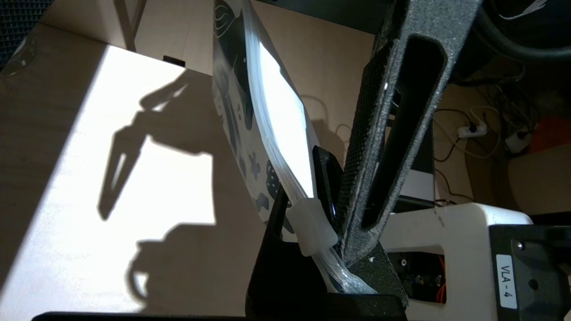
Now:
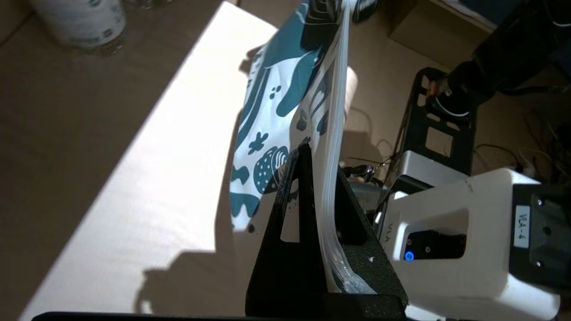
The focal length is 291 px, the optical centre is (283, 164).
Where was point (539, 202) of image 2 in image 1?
[520, 245]
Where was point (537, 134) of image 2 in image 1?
[484, 91]
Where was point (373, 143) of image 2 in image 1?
[331, 130]
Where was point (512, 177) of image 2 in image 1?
[486, 215]
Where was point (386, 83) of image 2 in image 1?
[335, 64]
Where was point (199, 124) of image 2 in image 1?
[105, 229]
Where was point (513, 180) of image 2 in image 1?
[487, 220]
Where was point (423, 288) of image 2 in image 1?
out of view
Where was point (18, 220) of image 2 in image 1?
out of view
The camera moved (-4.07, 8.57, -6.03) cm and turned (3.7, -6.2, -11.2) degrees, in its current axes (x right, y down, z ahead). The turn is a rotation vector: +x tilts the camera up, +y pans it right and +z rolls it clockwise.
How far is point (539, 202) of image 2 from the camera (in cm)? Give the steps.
Same point in image 1: (520, 245)
Lens distortion: too large to triangulate
Estimated depth ≈ 27.2 cm
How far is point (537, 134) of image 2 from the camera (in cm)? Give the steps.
Same point in image 1: (484, 91)
Lens distortion: too large to triangulate
Estimated depth ≈ 148.7 cm
